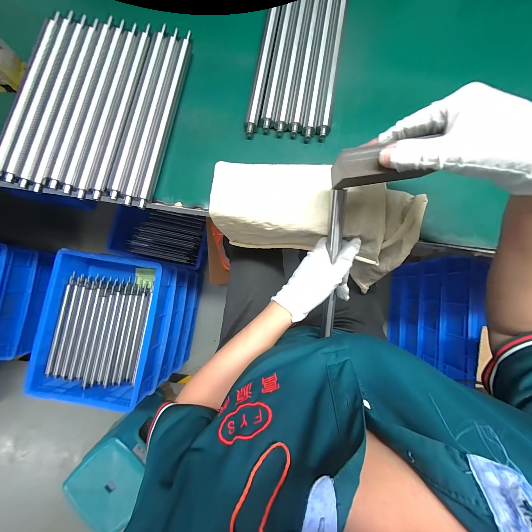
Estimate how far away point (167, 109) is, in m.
0.310
